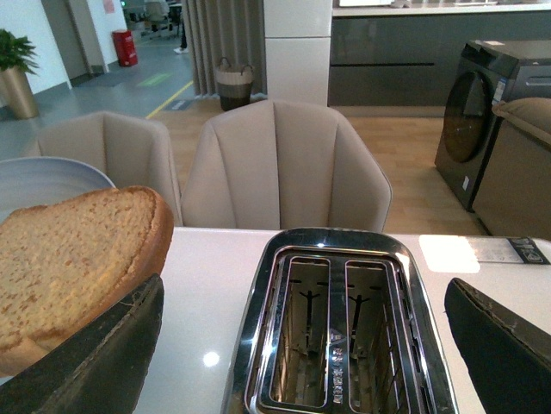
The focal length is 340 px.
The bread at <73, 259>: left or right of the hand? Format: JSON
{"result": "left"}
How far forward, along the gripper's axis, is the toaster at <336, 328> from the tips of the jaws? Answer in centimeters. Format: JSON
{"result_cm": 10.8}
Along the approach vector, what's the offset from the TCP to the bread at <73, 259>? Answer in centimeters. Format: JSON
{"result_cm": 7.6}
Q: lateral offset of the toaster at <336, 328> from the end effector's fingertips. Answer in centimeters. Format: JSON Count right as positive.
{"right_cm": 3.9}
